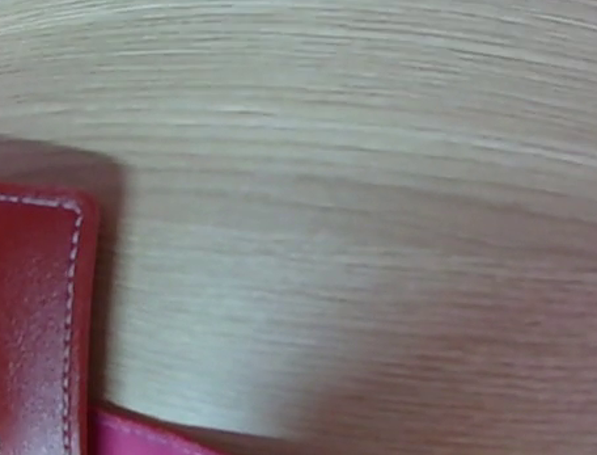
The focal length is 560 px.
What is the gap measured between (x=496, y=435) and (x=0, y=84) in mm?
125

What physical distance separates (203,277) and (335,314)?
0.079ft

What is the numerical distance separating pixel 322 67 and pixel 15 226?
0.063 metres

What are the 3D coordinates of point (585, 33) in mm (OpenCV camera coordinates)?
(47, -34, 78)

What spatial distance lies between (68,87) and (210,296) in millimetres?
53

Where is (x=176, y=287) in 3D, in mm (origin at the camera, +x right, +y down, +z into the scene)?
(-22, 10, 97)

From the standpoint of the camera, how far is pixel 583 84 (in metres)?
0.079

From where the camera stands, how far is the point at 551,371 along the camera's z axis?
0.263 ft

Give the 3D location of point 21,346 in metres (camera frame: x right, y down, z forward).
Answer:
(-0.053, 0.021, 0.093)

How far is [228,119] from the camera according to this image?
0.309 ft

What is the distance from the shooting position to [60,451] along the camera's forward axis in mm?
93

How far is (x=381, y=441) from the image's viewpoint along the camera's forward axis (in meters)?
0.087

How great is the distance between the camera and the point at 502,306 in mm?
83

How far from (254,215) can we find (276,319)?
1.8cm

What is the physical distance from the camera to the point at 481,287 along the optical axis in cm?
8.3

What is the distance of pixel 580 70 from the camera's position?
79mm

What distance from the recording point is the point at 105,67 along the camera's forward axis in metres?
0.101
